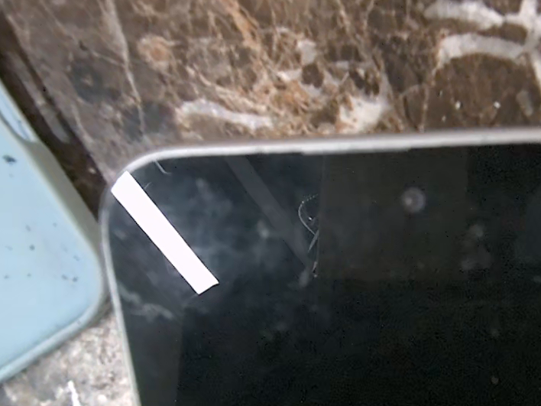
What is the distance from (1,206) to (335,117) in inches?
3.43

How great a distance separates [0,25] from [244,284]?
110 mm

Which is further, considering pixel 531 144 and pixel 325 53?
pixel 325 53

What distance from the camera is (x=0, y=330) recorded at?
5.88 inches

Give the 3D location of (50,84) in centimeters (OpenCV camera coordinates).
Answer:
(-5.2, -2.6, 14.8)

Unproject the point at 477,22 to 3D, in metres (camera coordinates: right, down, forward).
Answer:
(0.053, -0.042, 0.127)

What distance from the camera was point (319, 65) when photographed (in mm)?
135

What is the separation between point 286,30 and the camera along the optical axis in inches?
5.37

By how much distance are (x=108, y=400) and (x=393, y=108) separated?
10.6 centimetres

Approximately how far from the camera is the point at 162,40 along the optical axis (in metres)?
0.142

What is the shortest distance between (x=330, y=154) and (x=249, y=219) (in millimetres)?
14

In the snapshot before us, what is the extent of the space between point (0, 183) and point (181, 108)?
0.049 m

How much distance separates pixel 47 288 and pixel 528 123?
0.429 feet

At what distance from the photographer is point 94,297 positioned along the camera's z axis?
0.471 ft

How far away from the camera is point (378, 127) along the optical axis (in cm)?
13.2

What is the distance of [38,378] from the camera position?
150 millimetres

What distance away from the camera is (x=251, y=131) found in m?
0.138

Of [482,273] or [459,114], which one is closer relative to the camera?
[482,273]

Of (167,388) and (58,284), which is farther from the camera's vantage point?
(58,284)

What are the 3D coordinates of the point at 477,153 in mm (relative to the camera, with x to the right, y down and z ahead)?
(26, -6, 62)

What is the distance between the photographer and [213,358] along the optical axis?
0.077m
